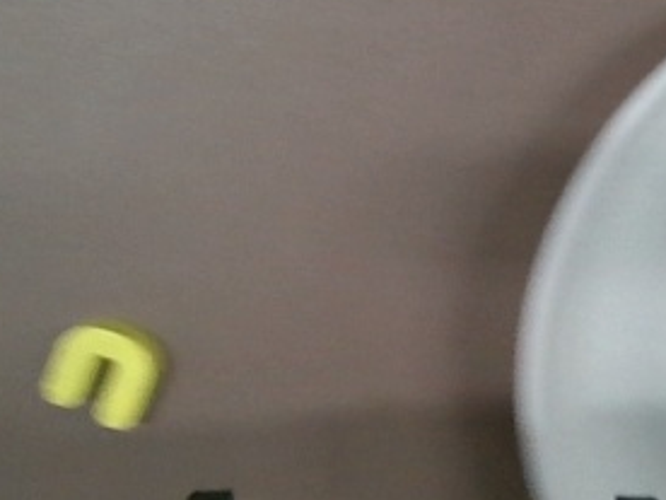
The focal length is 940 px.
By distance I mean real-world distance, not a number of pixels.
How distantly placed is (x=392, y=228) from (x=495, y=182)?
2.8 centimetres

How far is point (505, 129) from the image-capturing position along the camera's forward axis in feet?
0.74

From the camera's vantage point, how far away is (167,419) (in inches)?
10.04

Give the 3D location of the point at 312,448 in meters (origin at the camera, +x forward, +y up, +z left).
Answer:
(0.250, -0.051, 0.004)

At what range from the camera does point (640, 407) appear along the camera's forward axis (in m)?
0.23

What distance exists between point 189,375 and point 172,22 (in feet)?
0.29

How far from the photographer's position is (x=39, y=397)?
25.9 centimetres

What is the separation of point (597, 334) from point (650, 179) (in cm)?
3.9

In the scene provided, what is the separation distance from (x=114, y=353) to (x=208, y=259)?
0.03 metres

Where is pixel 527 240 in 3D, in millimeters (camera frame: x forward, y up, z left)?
(230, 2, -49)

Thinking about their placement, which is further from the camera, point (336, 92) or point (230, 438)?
point (230, 438)

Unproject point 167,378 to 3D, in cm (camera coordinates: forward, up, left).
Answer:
(25.3, -3.3, 4.1)

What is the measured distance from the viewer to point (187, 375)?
25.2cm

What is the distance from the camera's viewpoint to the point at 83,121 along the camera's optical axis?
0.796ft

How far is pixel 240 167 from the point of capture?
239 millimetres

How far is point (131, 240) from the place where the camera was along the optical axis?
9.71 inches

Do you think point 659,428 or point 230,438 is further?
point 230,438

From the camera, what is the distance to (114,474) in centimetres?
26.1

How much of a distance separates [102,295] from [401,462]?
0.09 metres

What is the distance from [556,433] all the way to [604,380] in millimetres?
20
